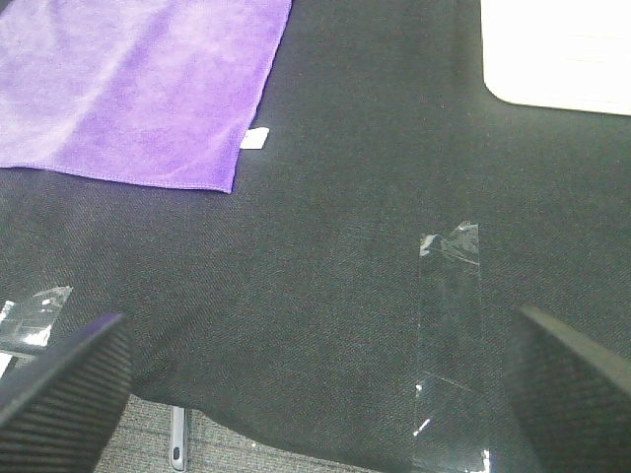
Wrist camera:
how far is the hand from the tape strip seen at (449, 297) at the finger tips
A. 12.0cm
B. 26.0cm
B
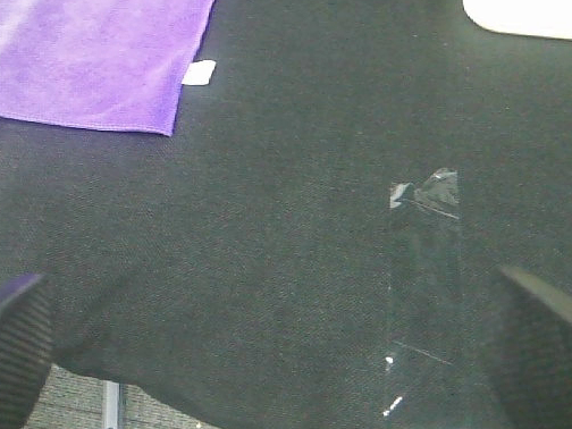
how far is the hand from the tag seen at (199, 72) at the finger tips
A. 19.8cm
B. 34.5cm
B
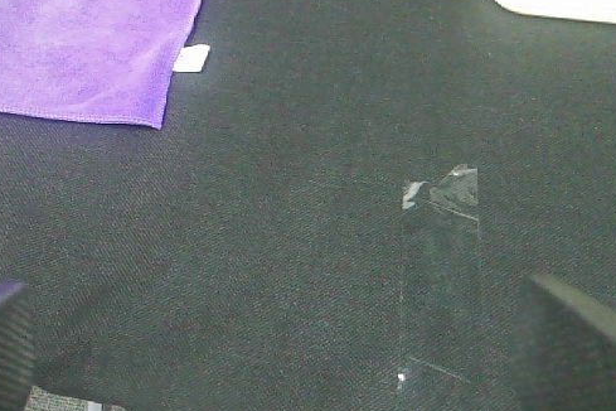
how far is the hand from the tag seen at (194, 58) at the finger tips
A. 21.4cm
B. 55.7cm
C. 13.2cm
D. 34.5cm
D
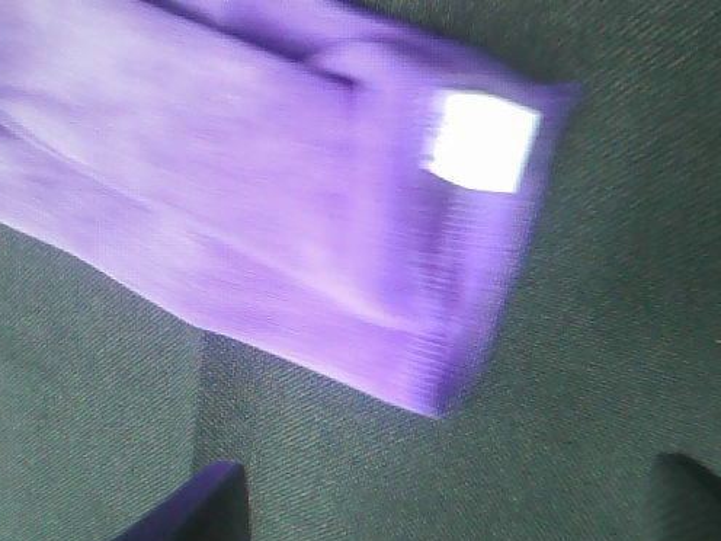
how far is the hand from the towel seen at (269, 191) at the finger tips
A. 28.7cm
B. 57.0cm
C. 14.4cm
C
